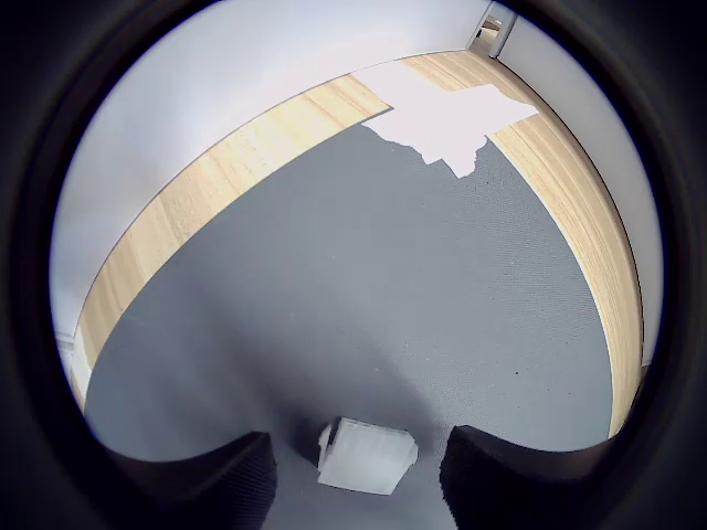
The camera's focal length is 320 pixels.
### Depth reading at the white terminal at (368,456)?
0.077m

### What's the distance from my viewpoint to the spot at pixel (248,239)?
0.098m

### Camera distance of the spot at pixel (360,346)?
0.093m

### How far does the camera sit from the spot at pixel (152,228)?
0.096m

### Range to the spot at pixel (229,331)?
0.091m

